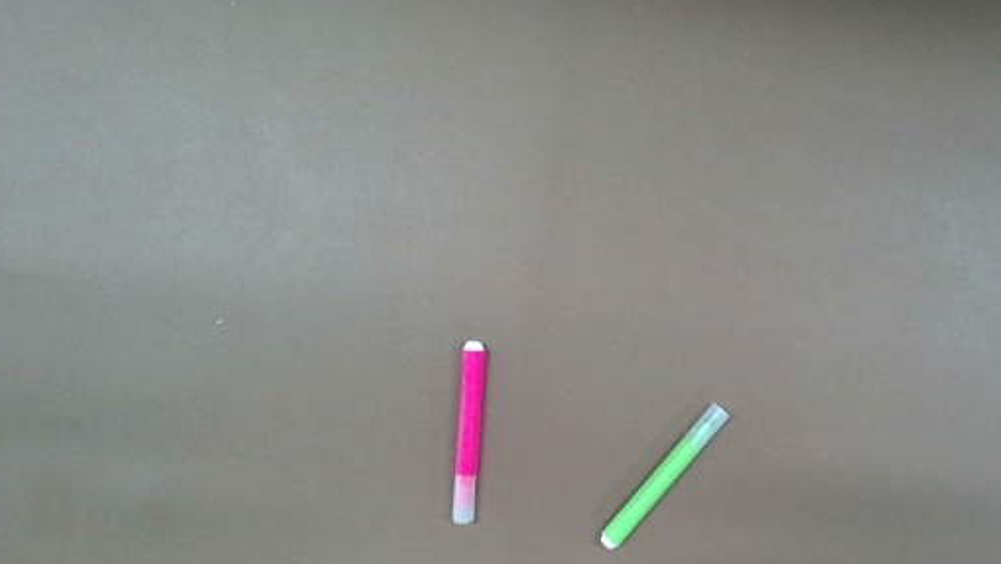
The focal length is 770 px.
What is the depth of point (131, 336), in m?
0.550
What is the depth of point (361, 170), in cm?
53.9
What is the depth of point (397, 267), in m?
0.547
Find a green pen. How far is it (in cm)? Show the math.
Position in the image: (696, 438)
Edges: (604, 546), (722, 408)
Span in pixels = √((722 - 604)² + (546 - 408)²) = 182 px
Physical span ≈ 13.3 cm
Depth = focal length × physical span / span in pixels = 770 × 13.3 / 182 = 56.3 cm
